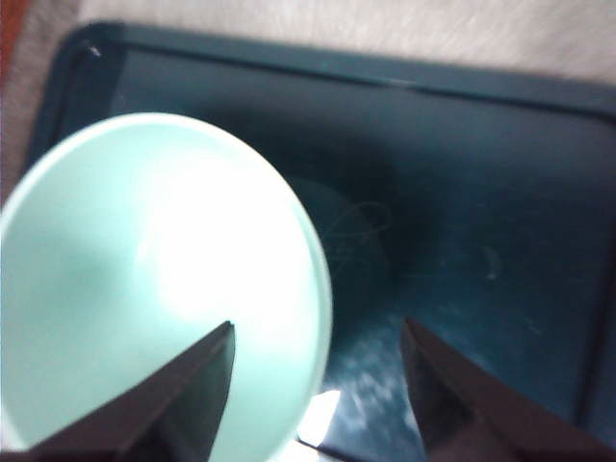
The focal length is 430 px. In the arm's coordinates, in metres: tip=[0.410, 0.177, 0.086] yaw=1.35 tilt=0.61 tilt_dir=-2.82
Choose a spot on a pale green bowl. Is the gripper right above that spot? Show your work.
Pale green bowl: pixel (152, 230)
Where the gripper would land: (319, 333)
Offset right in the image: about -0.085 m
Offset up in the image: about 0.037 m
Image right, in the arm's axes = (cos(yaw), sin(yaw)) = (cos(1.35), sin(1.35)) = (0.219, 0.976)
Image up, in the arm's axes = (-sin(yaw), cos(yaw)) = (-0.976, 0.219)
Move = offset right * image right + offset up * image up = -0.085 * (0.219, 0.976) + 0.037 * (-0.976, 0.219) = (-0.055, -0.075) m
New position = tip + move = (0.410, 0.177) + (-0.055, -0.075) = (0.355, 0.102) m
Distance to move = sqrt((-0.055)^2 + (-0.075)^2) = 0.093 m
Lined up (within 0.02 m)? 0.093 >= 0.02, so no
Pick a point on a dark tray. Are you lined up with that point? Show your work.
Dark tray: pixel (456, 188)
Where the gripper would land: (319, 333)
Offset right in the image: about 0.038 m
Offset up in the image: about 0.051 m
Image right, in the arm's axes = (cos(yaw), sin(yaw)) = (cos(1.35), sin(1.35)) = (0.219, 0.976)
Image up, in the arm's axes = (-sin(yaw), cos(yaw)) = (-0.976, 0.219)
Move = offset right * image right + offset up * image up = 0.038 * (0.219, 0.976) + 0.051 * (-0.976, 0.219) = (-0.041, 0.048) m
New position = tip + move = (0.410, 0.177) + (-0.041, 0.048) = (0.369, 0.225) m
Distance to move = sqrt((-0.041)^2 + 0.048^2) = 0.063 m
Lined up (within 0.02 m)? 0.063 >= 0.02, so no
